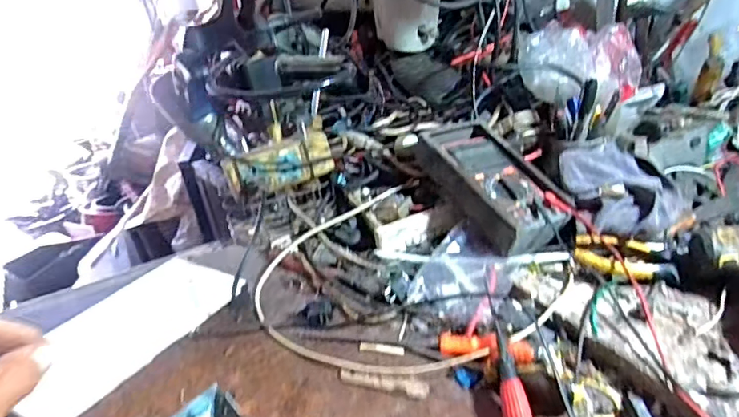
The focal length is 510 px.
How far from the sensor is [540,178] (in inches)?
24.86

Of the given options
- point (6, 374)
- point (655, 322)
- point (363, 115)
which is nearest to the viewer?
point (6, 374)

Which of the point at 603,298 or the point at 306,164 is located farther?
the point at 306,164

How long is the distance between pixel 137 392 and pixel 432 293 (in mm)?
305

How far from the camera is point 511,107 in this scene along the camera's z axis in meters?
0.839

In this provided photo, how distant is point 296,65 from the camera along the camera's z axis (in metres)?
0.653

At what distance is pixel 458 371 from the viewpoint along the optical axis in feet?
1.574

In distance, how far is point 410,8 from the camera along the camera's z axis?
97.0 centimetres

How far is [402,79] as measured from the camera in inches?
38.65

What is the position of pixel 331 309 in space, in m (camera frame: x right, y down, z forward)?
(-0.041, 0.114, 0.575)

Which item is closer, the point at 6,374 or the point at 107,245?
the point at 6,374

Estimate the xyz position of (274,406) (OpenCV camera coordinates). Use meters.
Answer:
(-0.086, 0.182, 0.473)

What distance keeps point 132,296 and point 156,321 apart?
2.67 inches

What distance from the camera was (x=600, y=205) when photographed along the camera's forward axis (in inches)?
22.24

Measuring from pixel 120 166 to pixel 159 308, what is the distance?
1998 millimetres

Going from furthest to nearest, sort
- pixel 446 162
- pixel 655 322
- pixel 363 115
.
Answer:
pixel 363 115 → pixel 446 162 → pixel 655 322

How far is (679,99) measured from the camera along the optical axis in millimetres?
815

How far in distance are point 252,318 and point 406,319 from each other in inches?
6.97

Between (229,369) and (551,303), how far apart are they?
33.7cm

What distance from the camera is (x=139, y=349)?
1.701 ft

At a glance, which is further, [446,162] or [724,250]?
[446,162]

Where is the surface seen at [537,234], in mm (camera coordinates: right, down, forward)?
(198, 31, 578)

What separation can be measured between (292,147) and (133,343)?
0.293 metres
